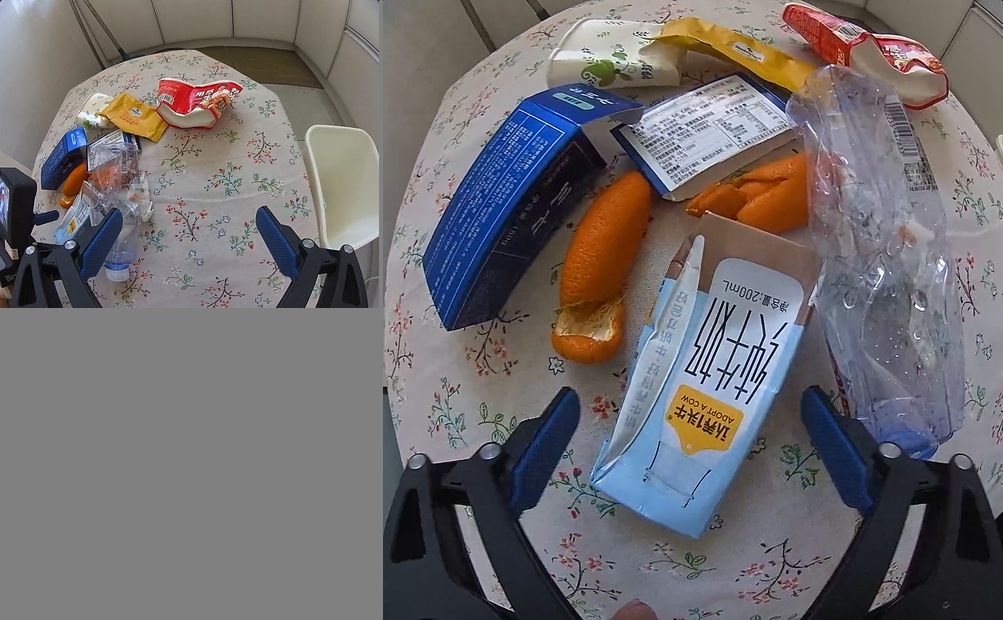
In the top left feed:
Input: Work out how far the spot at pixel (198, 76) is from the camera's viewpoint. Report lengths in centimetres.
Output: Around 33.8 cm
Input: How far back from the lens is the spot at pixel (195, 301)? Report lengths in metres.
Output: Around 0.148 m
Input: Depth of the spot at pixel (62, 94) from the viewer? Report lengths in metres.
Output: Around 0.554 m
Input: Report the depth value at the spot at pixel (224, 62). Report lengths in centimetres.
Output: Around 78.3 cm
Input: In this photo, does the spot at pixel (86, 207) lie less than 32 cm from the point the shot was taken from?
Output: Yes
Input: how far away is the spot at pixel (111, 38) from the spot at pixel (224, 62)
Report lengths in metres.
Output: Around 0.593 m
